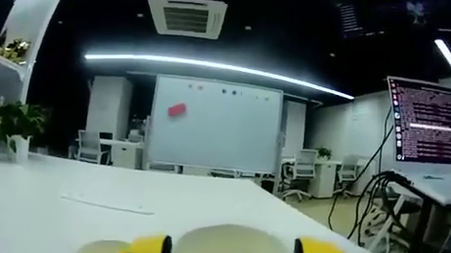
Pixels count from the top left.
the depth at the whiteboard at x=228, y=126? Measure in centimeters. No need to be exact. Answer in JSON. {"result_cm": 134}
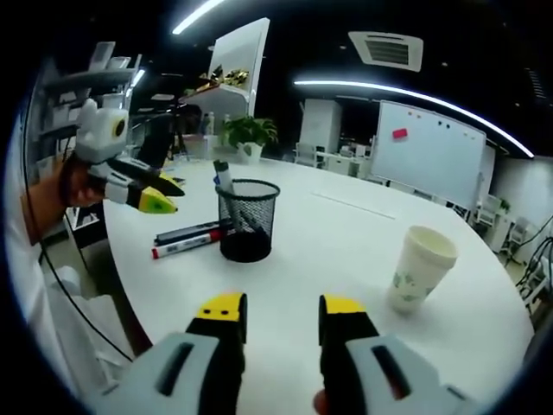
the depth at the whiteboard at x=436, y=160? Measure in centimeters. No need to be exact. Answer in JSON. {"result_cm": 90}
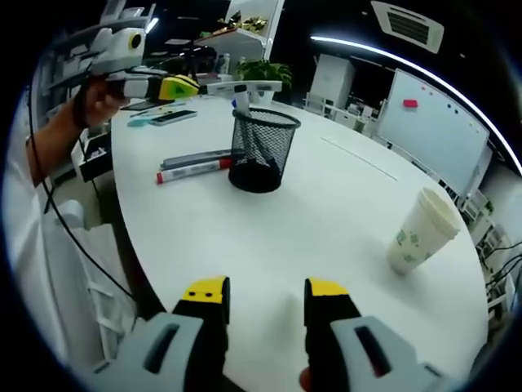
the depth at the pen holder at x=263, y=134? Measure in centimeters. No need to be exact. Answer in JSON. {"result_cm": 18}
